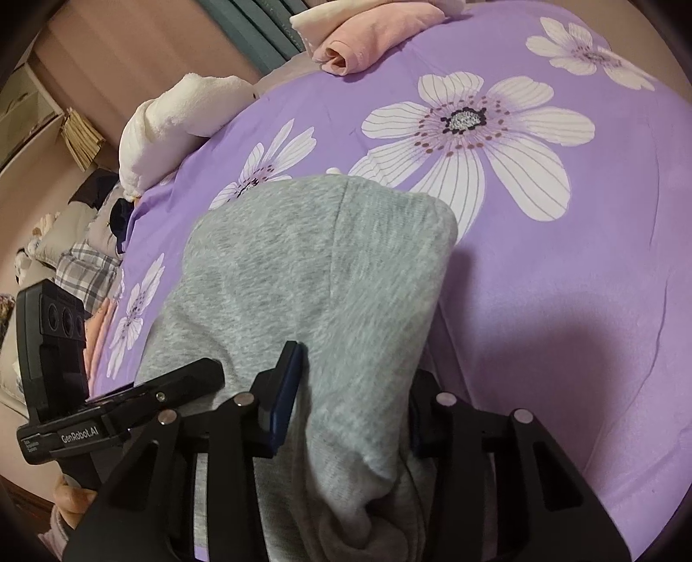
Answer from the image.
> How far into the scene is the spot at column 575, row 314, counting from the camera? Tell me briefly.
Approximately 8.2 centimeters.
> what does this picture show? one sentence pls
Black gripper jaws are at a piece of grey fabric over a purple bed cover with big white flowers.
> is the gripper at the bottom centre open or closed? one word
Open
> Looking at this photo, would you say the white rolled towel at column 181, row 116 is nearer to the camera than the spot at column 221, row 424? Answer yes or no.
No.
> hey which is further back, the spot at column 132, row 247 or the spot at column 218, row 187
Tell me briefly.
Looks like the spot at column 132, row 247.
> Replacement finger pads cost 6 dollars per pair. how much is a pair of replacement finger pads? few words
6 dollars
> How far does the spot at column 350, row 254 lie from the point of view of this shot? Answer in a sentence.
The camera is 10.3 centimeters from the spot at column 350, row 254.
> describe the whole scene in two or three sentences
A grey garment or cloth is in front of a purple surface printed with large white flowers, with black gripper jaws at the bottom of the frame and a second black gripper held by a hand on the left. White and pink bundles of fabric sit along the far edge. Curtains are behind them, and cushions and other soft items are piled on the left.
